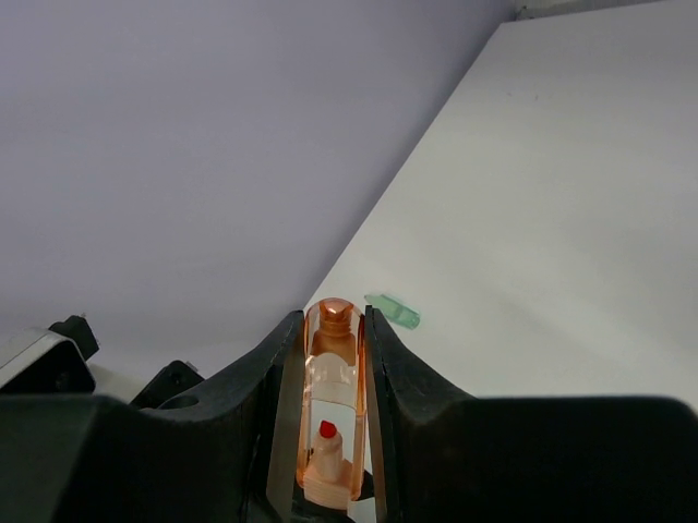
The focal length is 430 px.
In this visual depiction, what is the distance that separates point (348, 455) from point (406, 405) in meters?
0.102

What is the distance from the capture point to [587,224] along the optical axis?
42.2 centimetres

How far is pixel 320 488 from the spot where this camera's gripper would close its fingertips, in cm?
6.8

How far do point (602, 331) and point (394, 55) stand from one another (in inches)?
19.77

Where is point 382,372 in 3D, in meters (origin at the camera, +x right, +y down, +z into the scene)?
(0.007, 0.023, 0.092)

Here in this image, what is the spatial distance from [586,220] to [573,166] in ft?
0.249

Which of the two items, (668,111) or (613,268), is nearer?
(613,268)

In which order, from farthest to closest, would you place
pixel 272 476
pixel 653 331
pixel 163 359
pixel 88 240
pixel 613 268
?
pixel 163 359 → pixel 88 240 → pixel 613 268 → pixel 653 331 → pixel 272 476

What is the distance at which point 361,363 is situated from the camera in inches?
5.66

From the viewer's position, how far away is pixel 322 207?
713 mm

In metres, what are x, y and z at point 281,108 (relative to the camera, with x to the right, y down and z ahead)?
(-0.101, -0.228, 0.628)

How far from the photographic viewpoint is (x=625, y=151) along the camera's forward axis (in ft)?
1.401

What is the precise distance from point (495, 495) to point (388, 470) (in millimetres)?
42

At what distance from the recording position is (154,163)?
592 millimetres

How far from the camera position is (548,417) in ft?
0.109

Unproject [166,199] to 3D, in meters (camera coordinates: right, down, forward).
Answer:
(-0.265, -0.093, 0.616)

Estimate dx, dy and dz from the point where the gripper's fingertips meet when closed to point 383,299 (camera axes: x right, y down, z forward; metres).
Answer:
(0.048, 0.027, 0.426)

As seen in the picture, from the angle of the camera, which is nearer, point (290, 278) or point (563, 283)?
point (563, 283)

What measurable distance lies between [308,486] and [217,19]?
22.96 inches

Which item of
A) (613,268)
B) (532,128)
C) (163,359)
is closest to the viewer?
(613,268)

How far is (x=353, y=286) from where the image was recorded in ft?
2.158

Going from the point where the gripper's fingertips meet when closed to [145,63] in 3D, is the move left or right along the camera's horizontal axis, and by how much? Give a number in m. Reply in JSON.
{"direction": "left", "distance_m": 0.257}

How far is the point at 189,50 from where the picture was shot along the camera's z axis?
55.5cm

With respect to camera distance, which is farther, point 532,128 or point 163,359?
point 163,359

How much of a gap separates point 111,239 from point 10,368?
477mm

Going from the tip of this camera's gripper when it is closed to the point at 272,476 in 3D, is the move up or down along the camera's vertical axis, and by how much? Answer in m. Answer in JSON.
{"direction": "down", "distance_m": 0.022}

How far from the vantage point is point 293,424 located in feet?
0.372
